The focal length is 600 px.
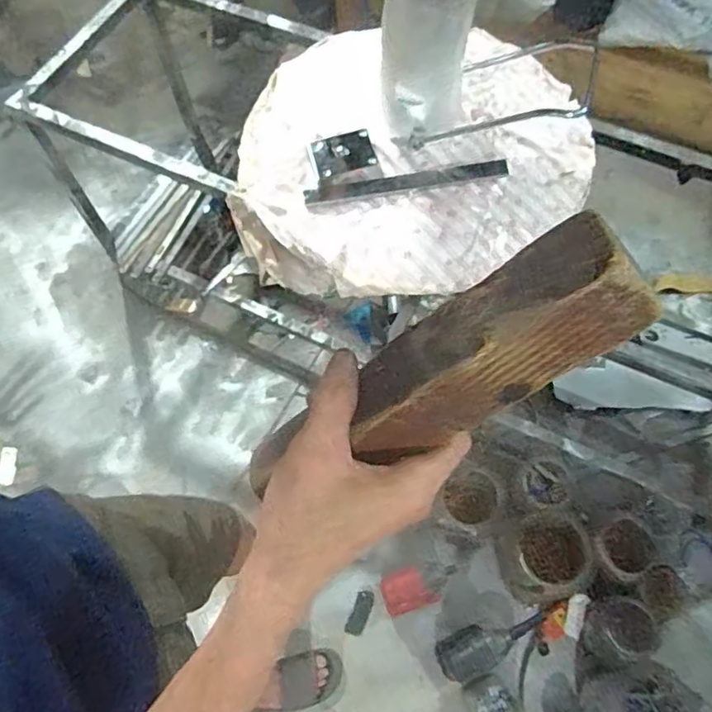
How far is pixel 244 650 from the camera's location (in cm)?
30.5

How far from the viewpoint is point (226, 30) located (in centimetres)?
221.6

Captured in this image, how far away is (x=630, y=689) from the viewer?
1.239 m

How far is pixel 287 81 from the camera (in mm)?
1183

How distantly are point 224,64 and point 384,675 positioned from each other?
198.0 centimetres

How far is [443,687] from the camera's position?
4.254ft

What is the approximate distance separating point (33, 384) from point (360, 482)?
158.4 centimetres

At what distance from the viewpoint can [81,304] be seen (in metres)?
1.742

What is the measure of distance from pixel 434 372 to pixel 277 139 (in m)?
0.940

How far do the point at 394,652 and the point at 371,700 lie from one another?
106 millimetres

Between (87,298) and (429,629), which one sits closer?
(429,629)

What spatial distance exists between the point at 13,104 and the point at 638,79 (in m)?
1.619

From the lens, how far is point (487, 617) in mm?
1340

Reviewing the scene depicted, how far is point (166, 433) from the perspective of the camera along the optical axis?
1.558 meters

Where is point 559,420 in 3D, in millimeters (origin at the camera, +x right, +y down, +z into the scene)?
(521, 166, 1540)

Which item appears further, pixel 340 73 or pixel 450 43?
pixel 340 73

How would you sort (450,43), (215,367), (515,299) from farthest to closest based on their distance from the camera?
(215,367) > (450,43) > (515,299)

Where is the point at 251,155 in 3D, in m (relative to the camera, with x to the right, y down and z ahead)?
(-0.193, -0.370, 1.111)

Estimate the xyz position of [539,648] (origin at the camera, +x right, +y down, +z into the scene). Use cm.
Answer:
(40.7, 64.8, 133.1)

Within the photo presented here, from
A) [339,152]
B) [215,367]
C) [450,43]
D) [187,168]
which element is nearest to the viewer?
[450,43]

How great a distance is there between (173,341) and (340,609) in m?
0.840

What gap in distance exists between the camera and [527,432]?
142.3cm

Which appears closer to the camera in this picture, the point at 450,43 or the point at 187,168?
the point at 450,43
